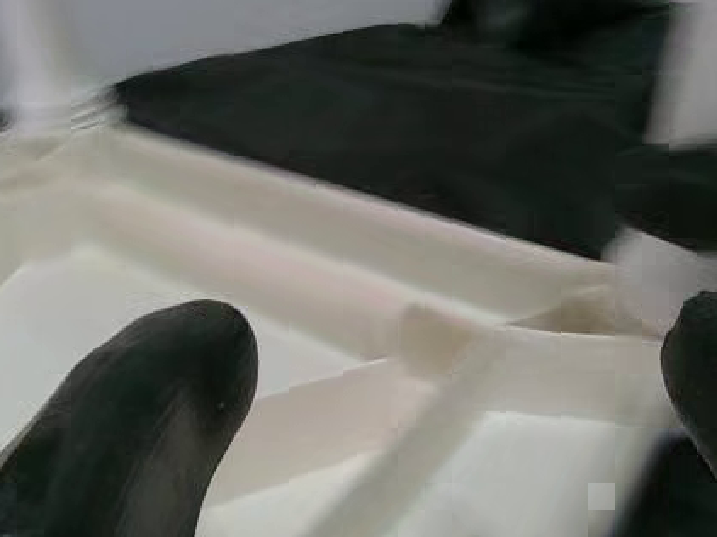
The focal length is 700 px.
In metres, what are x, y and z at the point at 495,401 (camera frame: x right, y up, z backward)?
(0.042, -0.042, -0.212)

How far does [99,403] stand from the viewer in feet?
0.222

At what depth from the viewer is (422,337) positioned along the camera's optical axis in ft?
0.778

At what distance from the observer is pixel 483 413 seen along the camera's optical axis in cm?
20.7

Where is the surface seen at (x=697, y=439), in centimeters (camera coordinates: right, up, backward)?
(4.6, -2.3, -9.0)

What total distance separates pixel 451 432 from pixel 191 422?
0.138m

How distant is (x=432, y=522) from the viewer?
18.0 centimetres

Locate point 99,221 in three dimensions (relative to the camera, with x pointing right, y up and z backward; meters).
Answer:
(-0.127, 0.022, -0.346)

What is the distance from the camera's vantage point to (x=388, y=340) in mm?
240

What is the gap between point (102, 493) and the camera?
0.061 metres

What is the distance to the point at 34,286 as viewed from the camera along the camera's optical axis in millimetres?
314

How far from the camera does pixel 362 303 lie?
0.253 meters

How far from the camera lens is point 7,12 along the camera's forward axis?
0.340 m
